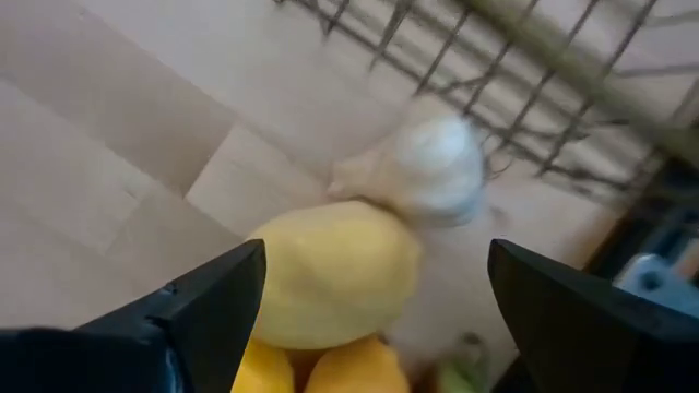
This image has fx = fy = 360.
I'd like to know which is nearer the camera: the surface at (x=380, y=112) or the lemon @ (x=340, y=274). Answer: The lemon @ (x=340, y=274) is closest.
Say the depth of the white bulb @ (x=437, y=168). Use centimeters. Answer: Roughly 12.9 centimeters.
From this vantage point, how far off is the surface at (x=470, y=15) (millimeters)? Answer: Close to 156 millimeters.
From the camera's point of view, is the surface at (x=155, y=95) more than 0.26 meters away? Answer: No.
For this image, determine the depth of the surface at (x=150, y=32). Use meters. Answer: I'd estimate 0.155 meters.
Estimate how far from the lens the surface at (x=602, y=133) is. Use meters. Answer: 0.161 meters or so.
